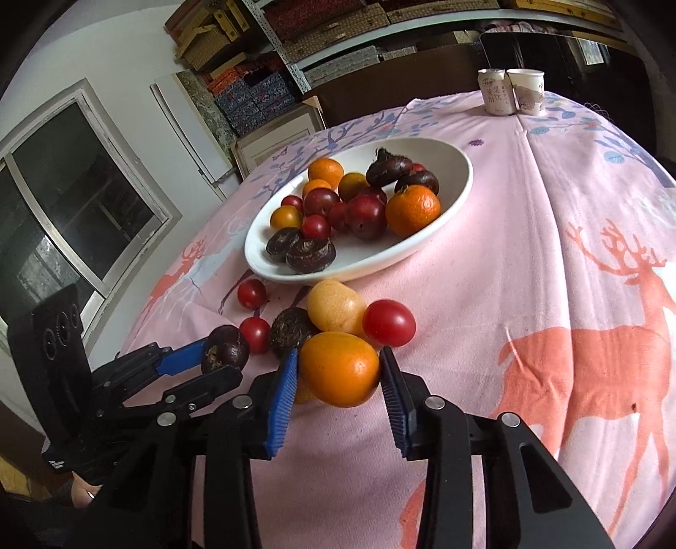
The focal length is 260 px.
- What's the depth to the spot at pixel (202, 315)? No need to be exact. Use a full sentence.
- The camera depth at the spot at pixel (202, 315) is 29 cm.
- What depth does the camera see the spot at pixel (466, 252) at? No need to be exact. Use a full sentence.
- The spot at pixel (466, 252) is at a depth of 18 cm.
- Given the spot at pixel (378, 314) and the spot at pixel (265, 419), return the one farther from the camera. Use a full sentence.
- When the spot at pixel (378, 314) and the spot at pixel (265, 419) are compared by camera distance, the farther is the spot at pixel (378, 314).
